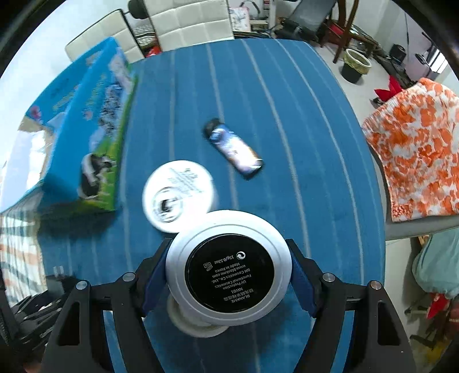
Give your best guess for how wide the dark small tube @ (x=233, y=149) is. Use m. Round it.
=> 0.03 meters
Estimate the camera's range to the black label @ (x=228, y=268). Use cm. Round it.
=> 9 centimeters
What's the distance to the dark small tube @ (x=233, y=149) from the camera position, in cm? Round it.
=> 19 centimeters
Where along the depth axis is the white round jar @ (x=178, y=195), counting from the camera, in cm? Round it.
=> 15 centimeters
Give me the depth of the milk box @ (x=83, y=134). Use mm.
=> 131 millimeters
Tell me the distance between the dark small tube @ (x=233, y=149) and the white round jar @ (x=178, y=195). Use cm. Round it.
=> 8 centimeters
